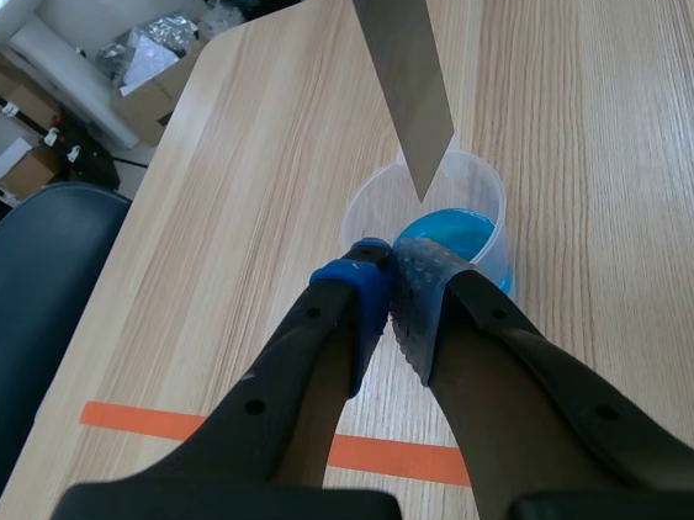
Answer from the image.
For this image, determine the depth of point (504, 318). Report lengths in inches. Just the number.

3.5

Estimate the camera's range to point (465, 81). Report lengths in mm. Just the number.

429

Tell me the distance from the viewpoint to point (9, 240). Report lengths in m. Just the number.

0.524

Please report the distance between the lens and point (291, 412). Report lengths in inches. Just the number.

2.7

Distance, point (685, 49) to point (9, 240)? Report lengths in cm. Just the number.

65.1

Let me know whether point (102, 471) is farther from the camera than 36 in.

No.

